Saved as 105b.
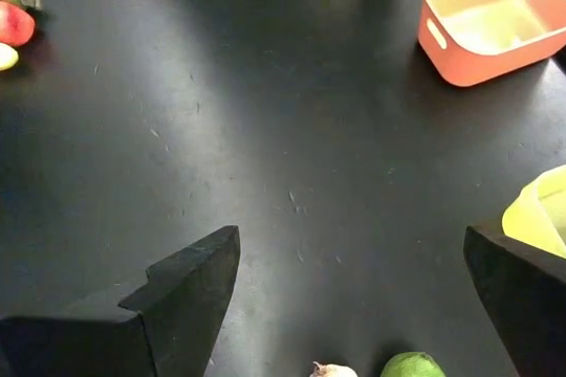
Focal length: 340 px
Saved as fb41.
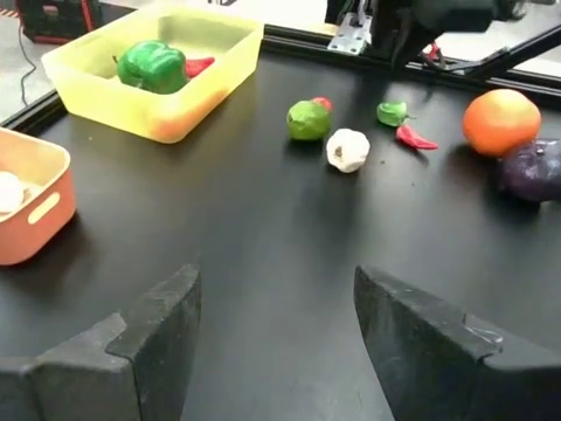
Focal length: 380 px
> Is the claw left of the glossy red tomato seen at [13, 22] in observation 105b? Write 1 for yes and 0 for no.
0
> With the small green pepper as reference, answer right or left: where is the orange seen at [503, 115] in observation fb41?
right
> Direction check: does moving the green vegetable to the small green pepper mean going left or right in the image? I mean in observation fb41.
right
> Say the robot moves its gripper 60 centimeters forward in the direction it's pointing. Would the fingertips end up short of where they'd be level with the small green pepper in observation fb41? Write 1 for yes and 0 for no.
0
